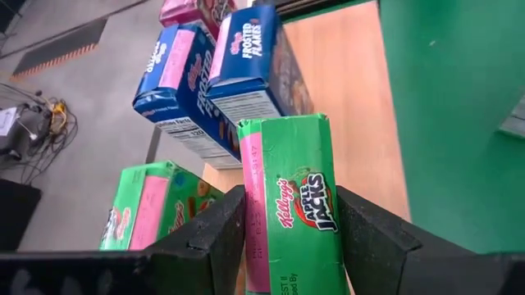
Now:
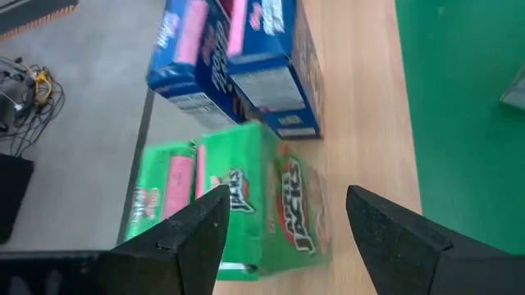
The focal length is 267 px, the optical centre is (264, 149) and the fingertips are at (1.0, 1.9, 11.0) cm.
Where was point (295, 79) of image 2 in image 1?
[274, 103]
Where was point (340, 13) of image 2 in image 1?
[331, 46]
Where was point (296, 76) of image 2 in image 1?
[274, 99]
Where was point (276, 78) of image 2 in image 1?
[255, 101]
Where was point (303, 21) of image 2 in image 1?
[285, 50]
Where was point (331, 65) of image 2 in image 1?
[322, 96]
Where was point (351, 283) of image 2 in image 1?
out of view
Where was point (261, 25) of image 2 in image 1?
[240, 51]
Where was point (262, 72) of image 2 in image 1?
[242, 96]
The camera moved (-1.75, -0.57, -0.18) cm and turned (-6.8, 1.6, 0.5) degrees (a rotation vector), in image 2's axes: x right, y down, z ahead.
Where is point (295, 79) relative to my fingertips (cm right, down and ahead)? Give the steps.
In image 1: (274, 103)
Lens distortion: small
Corrected for the turn = (274, 103) rotated by (6.8, -1.6, -0.5) degrees = (266, 70)
Parallax in x = 266 − 295 = -29 px
Pixels from centre = 266 − 264 = 2 px
Depth = (focal length × move right − pixels from centre × move ahead) / parallax = (267 × (-1.75) − 2 × (-0.18)) / (-29) = (-467.25 − (-0.36)) / (-29) = -466.89 / (-29) = 16.1 cm
Right of the camera = (x − centre x) × depth / focal length = (295 − 264) × 16.1 / 267 = 1.9 cm
Down from the camera = (y − centre y) × depth / focal length = (79 − 149) × 16.1 / 267 = -4.2 cm
From the fingertips = (right, down, depth) − fingertips = (1.9, -4.2, 16.1) − (1.0, 1.9, 11.0) = (0.9, -6.1, 5.1) cm
If I closed now, would that point be between the fingertips? no
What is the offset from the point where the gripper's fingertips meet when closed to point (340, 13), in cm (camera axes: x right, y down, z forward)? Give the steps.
In image 1: (331, 46)
Lens distortion: small, but the parallax is too slight for a reliable depth
Estimated depth ≈ 29.1 cm
Right of the camera ≈ 8.4 cm
Down from the camera ≈ -15.1 cm
From the fingertips = (right, down, depth) − fingertips = (8.4, -15.1, 29.1) − (1.0, 1.9, 11.0) = (7.4, -17.0, 18.1) cm
If I closed now, would that point be between the fingertips? no
